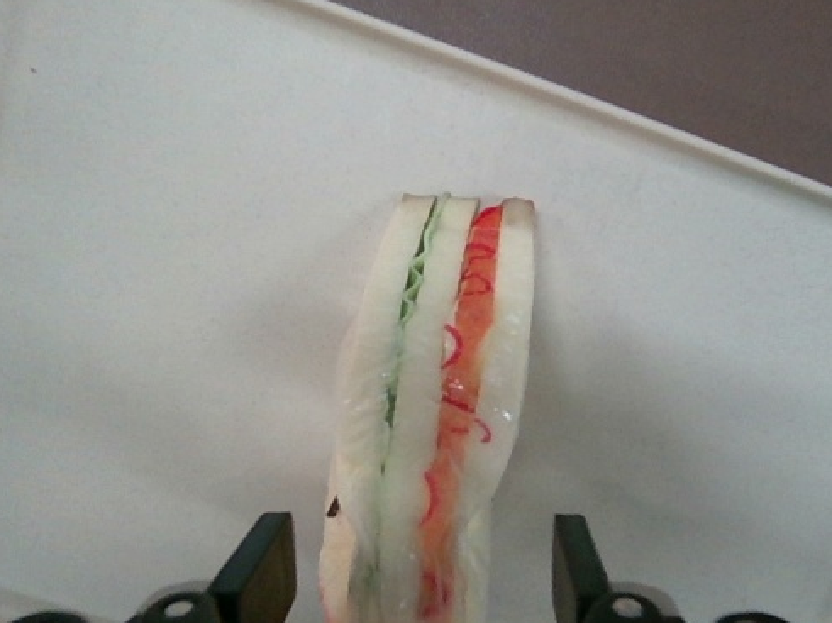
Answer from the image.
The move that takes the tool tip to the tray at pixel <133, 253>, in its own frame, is eleven centimetres to the left, seven centimetres up and eight centimetres forward.
